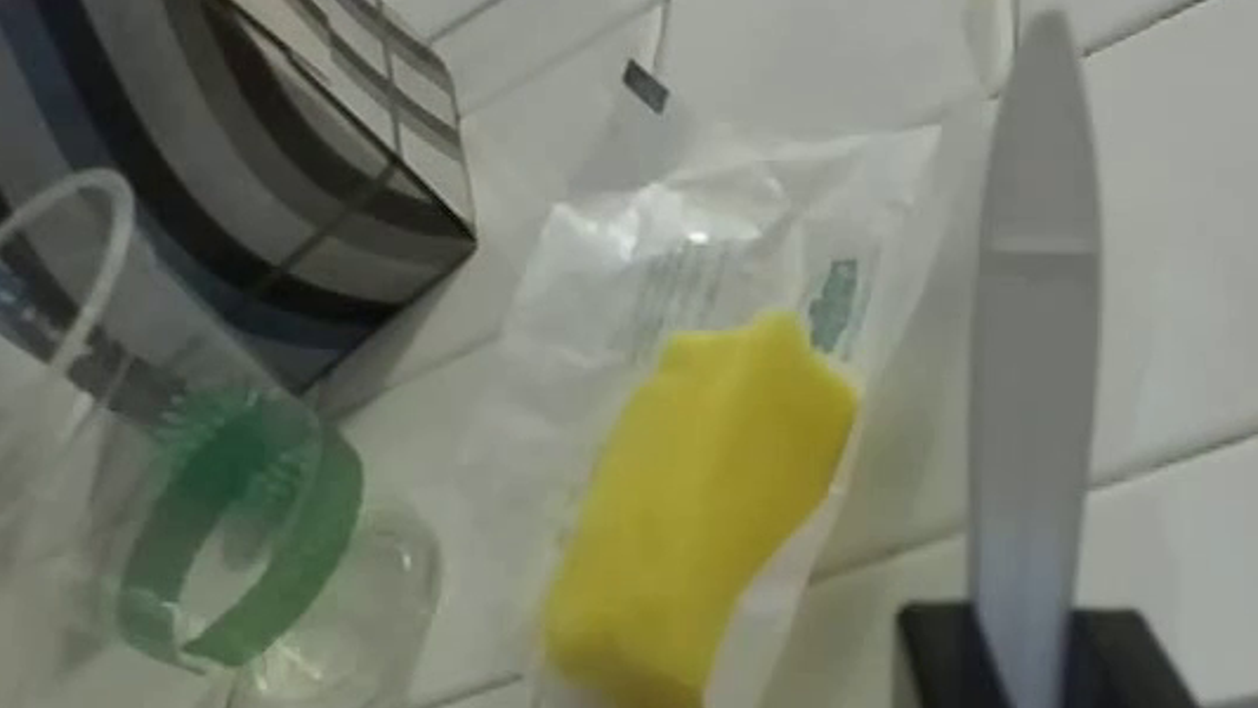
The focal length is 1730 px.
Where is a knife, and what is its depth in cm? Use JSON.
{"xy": [1034, 322], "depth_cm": 16.5}
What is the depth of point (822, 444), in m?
0.311
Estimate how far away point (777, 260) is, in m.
0.365
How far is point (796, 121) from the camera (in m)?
0.417
